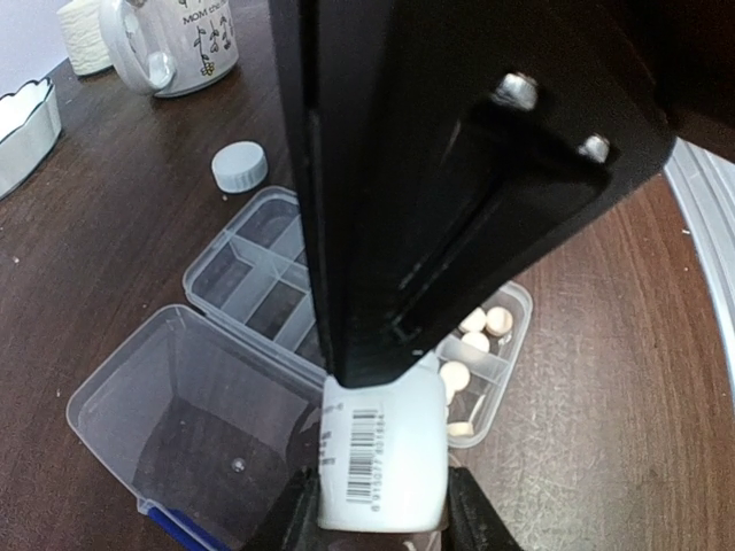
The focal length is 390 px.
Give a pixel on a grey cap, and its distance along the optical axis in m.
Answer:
[239,168], 0.186 m

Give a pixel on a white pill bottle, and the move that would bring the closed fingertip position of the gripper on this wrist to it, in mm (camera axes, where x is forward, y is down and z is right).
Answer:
[381, 460], offset (-17, -16, 0)

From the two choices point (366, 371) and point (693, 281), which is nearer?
point (366, 371)

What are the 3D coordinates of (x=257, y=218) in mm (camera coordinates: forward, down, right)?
(178, -33, -58)

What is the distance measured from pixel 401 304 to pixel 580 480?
0.11 metres

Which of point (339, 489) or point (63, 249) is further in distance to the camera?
point (63, 249)

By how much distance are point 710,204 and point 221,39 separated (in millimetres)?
381

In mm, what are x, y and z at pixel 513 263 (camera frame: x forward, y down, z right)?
(68, -4, 25)

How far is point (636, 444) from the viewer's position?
4.85 inches

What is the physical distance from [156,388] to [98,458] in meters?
0.04

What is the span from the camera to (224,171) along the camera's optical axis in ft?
0.61

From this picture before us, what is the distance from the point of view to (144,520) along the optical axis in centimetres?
10.7

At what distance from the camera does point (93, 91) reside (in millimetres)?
283

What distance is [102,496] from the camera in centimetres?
11.0

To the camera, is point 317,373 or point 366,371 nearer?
point 366,371

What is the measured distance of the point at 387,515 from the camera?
0.07 meters

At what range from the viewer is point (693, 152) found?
0.764 ft

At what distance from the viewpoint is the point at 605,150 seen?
0.05 m

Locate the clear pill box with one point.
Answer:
(257, 270)

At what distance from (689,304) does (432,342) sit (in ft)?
0.57

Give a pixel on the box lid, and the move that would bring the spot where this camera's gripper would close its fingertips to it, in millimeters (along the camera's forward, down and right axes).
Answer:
(172, 441), offset (31, 5, -79)
